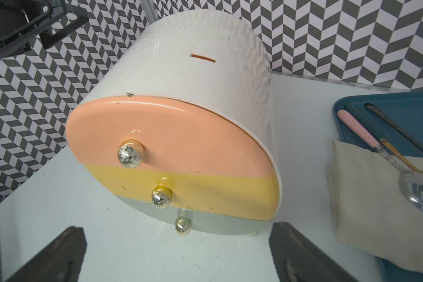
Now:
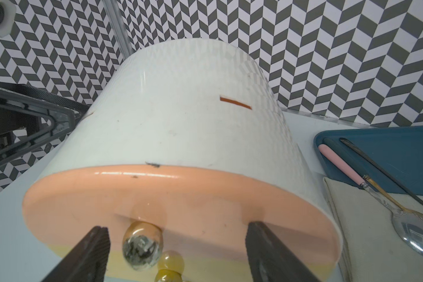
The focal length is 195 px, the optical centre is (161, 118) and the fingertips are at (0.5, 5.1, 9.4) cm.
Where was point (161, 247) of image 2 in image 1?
[144, 158]
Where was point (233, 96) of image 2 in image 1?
[204, 52]
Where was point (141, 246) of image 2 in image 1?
[127, 152]
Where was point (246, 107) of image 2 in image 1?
[211, 60]
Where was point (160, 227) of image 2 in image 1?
[143, 144]
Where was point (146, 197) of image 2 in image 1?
[128, 119]
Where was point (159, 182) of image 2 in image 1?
[131, 107]
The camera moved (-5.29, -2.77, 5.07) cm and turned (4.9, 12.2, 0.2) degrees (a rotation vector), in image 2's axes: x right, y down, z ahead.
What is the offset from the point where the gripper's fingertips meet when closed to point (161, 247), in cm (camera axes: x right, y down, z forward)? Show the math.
In image 1: (144, 158)
Lens distortion: small, but non-square pixels can throw off triangulation
Estimated depth ≈ 10.4 cm
Right of the camera ≈ 0.0 cm
Down from the camera ≈ 6.4 cm
From the fingertips = (right, down, depth) - fingertips = (0.0, 6.4, 10.4) - (0.5, 5.1, 9.4) = (-0.5, 1.3, 1.0) cm
Between the fingers? maybe
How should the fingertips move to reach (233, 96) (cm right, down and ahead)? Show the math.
In image 1: (204, 52)
Lens distortion: small
With the camera's turn undone = (204, 52) rotated by (-4.9, -12.2, -0.2) degrees = (161, 71)
Disparity in x = 161 - 233 = -72 px
Pixels from centre = 161 - 161 = 0 px
Depth = (focal length × move right - pixels from centre × move ahead) / disparity = (195 × (-5.29) - 0 × 5.07) / (-72) = (-1031.55 - 0) / (-72) = -1031.55 / (-72) = 14.3 cm
Right of the camera = (x - centre x) × depth / focal length = (233 - 161) × 14.3 / 195 = 5.3 cm
Down from the camera = (y - centre y) × depth / focal length = (96 - 118) × 14.3 / 195 = -1.6 cm
From the fingertips = (right, down, depth) - fingertips = (5.3, -1.6, 14.3) - (0.5, 5.1, 9.4) = (4.8, -6.7, 4.9) cm
Between the fingers? no
